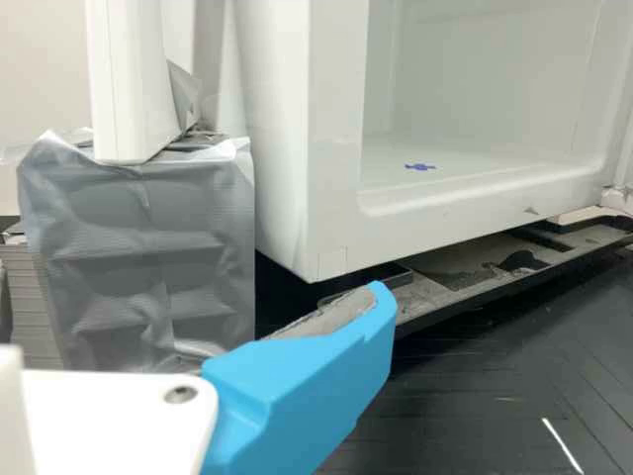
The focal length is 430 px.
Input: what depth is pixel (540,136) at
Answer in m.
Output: 0.416
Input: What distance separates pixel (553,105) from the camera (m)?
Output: 0.403
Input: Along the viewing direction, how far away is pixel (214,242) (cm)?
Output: 20.1
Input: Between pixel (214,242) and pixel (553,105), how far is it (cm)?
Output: 35.6
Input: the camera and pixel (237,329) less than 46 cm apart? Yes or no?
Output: Yes.
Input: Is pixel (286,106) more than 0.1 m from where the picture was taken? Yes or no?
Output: Yes.
